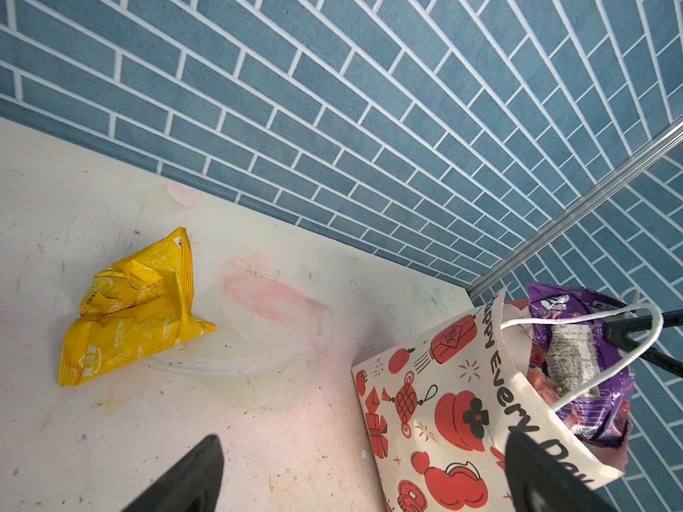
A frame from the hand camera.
If the paper bag @ (446, 391) gets towed away from the middle of the image, which side goes first, left or right?
(A) left
(B) right

B

If a printed copy of the photo were rotated by 180 degrees twice, where would the paper bag @ (446, 391) be, right or left?
(A) right
(B) left

A

